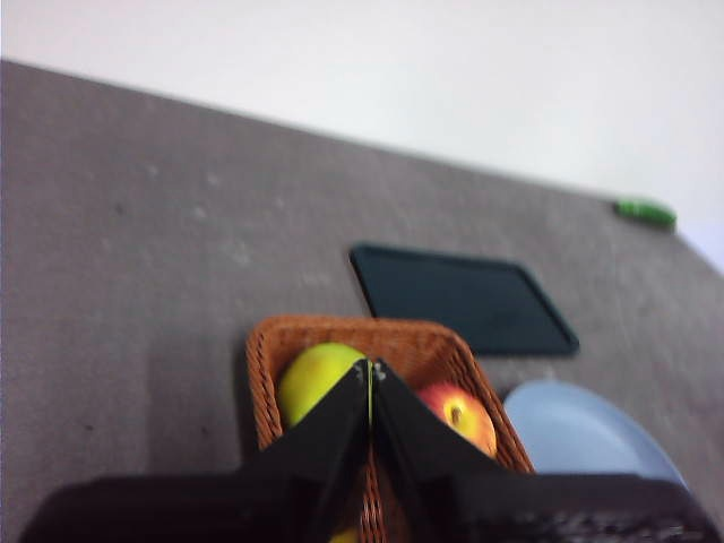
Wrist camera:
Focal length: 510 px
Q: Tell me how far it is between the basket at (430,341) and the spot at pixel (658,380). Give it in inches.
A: 14.7 inches
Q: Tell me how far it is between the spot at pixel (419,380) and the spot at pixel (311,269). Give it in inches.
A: 6.8 inches
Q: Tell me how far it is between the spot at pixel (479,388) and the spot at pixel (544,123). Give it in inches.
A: 26.4 inches
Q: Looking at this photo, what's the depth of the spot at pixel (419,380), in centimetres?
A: 46.3 centimetres
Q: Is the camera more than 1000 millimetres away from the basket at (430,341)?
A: Nope
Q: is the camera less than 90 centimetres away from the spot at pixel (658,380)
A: Yep
